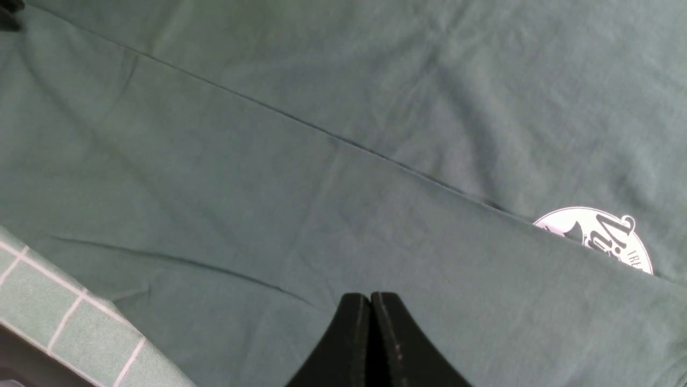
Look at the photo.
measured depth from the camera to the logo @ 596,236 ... 29.8 cm.
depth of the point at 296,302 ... 29.9 cm.
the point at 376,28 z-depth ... 32.2 cm.
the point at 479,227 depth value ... 30.0 cm.
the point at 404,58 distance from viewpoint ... 31.8 cm.
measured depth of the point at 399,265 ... 30.0 cm.
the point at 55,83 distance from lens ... 32.4 cm.
